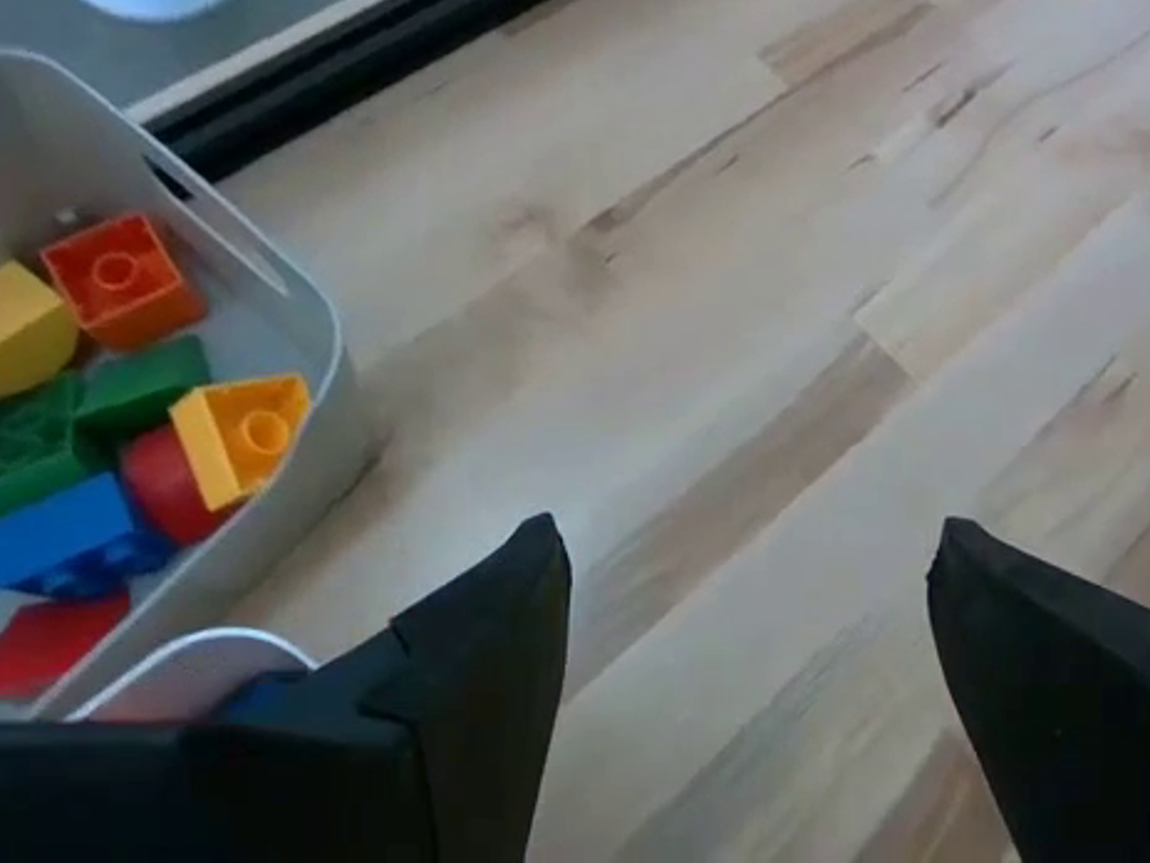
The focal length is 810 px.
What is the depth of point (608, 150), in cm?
32.4
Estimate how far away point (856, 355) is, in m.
0.311
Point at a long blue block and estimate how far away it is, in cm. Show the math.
Location: (60, 551)
Edge pixels: (30, 506), (70, 599)
Apparent size = √((70 − 30)² + (599 − 506)²) = 101 px
Actual size ≈ 2.9 cm
Distance from the camera = focal length × actual size ÷ apparent size = 810 × 2.9 ÷ 101 = 23.3 cm
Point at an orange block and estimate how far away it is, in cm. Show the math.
Location: (132, 296)
Edge pixels: (96, 226), (154, 341)
Apparent size = √((154 − 96)² + (341 − 226)²) = 129 px
Actual size ≈ 3.9 cm
Distance from the camera = focal length × actual size ÷ apparent size = 810 × 3.9 ÷ 129 = 24.5 cm
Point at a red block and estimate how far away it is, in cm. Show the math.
Location: (154, 467)
Edge pixels: (142, 512), (192, 471)
Apparent size = √((192 − 142)² + (512 − 471)²) = 65 px
Actual size ≈ 1.9 cm
Distance from the camera = focal length × actual size ÷ apparent size = 810 × 1.9 ÷ 65 = 23.7 cm
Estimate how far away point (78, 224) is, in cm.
25.6
